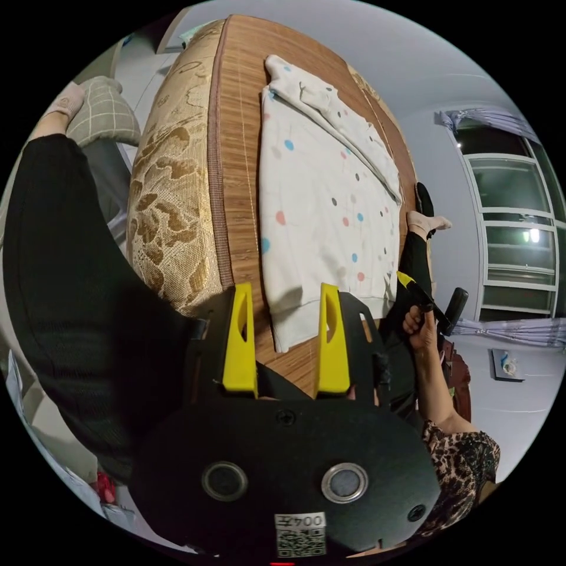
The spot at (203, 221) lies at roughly 20.6cm from the camera.
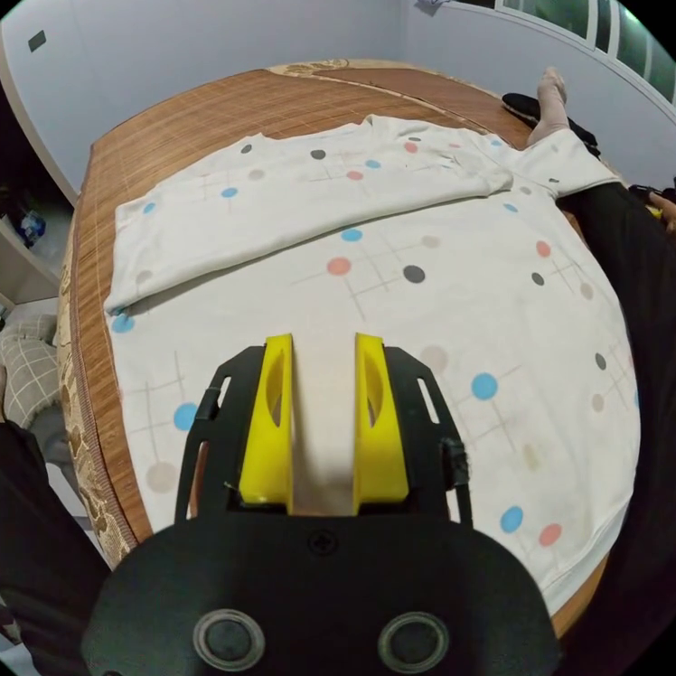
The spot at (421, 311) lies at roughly 25.7cm from the camera.
